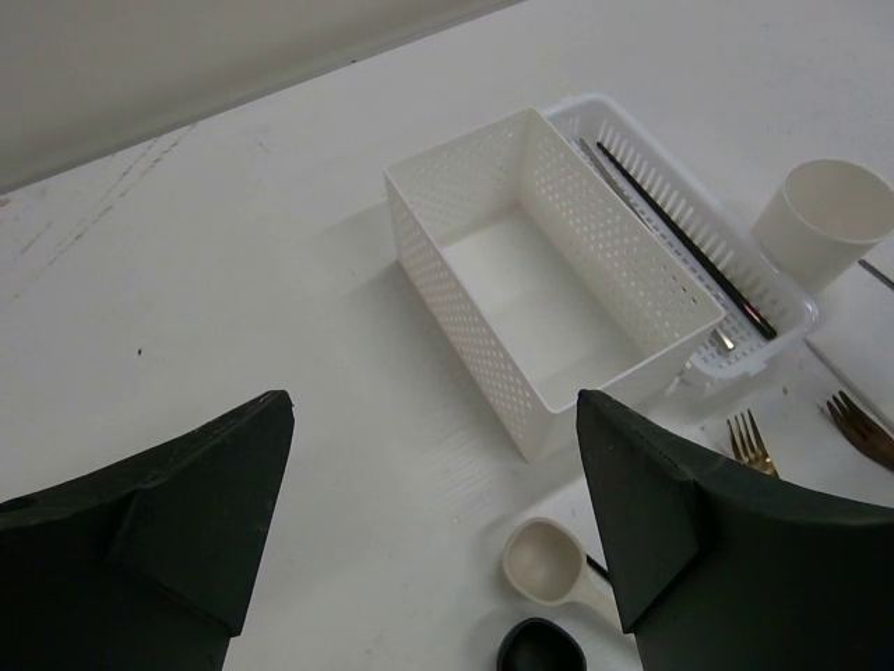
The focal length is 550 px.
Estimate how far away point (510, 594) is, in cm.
32.9
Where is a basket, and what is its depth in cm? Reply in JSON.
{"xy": [556, 299], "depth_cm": 42.0}
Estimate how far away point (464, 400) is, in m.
0.386
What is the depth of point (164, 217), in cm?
46.5
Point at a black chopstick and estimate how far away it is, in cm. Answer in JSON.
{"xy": [728, 287], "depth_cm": 41.6}
